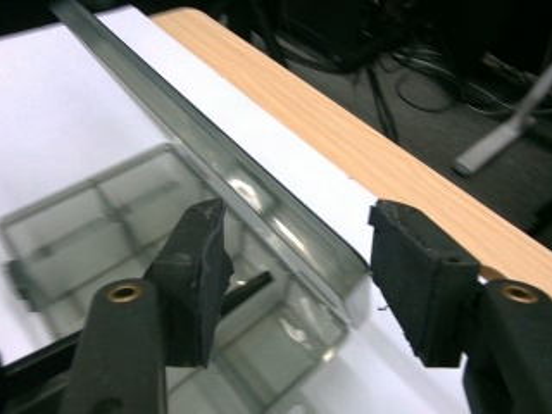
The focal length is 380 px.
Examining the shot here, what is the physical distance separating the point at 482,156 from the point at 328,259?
145.3 centimetres

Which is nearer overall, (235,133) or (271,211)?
(271,211)

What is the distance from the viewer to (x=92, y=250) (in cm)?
24.4

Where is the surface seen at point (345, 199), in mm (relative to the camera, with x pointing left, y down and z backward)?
(-61, -7, -332)

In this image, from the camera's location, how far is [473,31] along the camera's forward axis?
1382mm

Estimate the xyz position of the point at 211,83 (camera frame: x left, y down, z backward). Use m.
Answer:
(0.073, -0.139, -0.419)

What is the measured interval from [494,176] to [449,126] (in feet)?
0.882

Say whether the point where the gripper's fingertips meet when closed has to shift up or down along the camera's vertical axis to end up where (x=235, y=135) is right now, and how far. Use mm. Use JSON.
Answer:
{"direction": "up", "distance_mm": 77}

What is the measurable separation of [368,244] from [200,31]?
40.0cm

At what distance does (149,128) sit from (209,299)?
31.9cm

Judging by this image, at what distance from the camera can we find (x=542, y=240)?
1.184m

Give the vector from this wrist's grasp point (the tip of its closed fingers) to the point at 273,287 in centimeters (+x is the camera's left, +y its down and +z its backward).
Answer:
(0.8, 4.3, -11.9)

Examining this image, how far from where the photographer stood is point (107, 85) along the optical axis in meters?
0.398

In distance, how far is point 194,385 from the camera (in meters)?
0.224

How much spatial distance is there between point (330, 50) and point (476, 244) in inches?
56.75

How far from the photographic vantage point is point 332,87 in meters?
1.559

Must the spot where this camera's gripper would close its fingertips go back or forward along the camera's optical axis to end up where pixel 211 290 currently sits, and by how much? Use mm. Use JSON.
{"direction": "back", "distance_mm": 33}

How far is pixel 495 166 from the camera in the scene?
1.364 m

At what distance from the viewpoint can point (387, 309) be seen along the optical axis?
0.883 ft

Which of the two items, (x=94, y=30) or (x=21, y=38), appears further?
(x=21, y=38)

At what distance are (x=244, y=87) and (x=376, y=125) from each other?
3.545ft

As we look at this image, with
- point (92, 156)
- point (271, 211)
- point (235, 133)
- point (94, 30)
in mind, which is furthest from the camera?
point (235, 133)

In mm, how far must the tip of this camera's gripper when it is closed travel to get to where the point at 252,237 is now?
154

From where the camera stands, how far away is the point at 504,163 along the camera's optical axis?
1.381 m

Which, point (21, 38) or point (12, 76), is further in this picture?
point (21, 38)

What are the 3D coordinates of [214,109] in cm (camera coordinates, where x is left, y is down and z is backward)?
(6.4, -10.2, -39.1)

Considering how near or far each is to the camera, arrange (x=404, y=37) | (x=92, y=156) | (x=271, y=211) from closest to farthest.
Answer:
(x=271, y=211)
(x=92, y=156)
(x=404, y=37)
